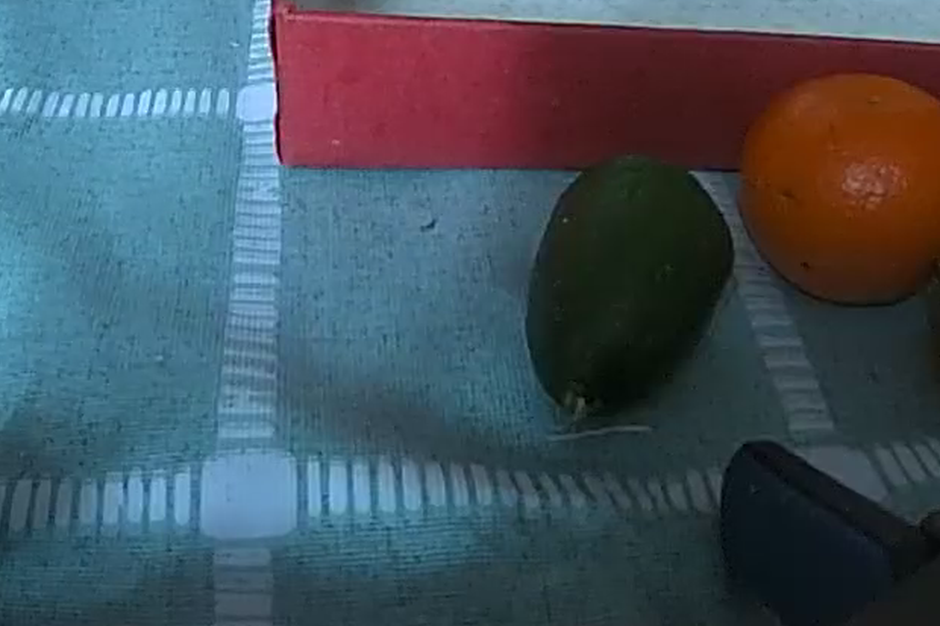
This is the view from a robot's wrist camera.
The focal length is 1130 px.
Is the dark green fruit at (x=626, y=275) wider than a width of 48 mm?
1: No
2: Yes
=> 1
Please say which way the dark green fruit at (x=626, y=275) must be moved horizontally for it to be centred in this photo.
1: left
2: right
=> 1
